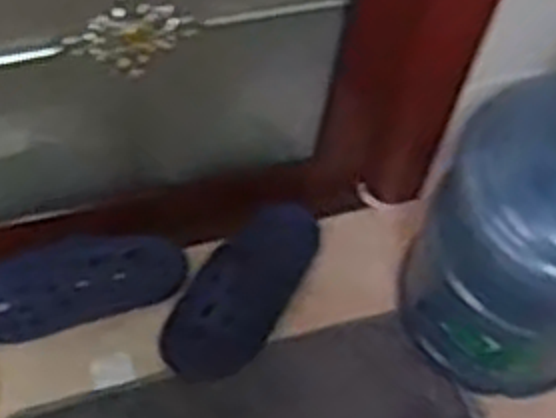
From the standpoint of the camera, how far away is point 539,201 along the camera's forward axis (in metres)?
1.25

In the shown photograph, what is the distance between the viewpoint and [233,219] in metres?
1.59

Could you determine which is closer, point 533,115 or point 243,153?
point 533,115

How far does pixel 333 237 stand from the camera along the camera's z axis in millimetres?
1602

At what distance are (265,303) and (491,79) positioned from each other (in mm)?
409

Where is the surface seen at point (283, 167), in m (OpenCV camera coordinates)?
(0.007, -0.056, 1.614)

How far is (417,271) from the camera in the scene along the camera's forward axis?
4.832ft

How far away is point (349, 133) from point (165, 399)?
407 millimetres

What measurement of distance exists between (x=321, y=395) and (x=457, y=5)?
1.656 feet

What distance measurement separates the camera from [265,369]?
1.52m

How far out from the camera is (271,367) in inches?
59.98

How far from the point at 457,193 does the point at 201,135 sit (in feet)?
1.44

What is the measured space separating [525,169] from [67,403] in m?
0.62

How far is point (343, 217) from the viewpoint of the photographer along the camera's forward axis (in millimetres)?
1605

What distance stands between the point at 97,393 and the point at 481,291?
0.49 meters

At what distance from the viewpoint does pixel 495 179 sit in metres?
1.25

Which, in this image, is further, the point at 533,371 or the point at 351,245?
the point at 351,245

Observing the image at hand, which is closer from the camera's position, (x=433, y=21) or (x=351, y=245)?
(x=433, y=21)

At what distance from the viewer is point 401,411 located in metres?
1.51

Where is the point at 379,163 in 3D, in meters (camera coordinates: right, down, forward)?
(0.130, -0.059, 1.572)

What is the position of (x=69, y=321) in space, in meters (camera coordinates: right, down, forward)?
(-0.266, 0.143, 1.542)
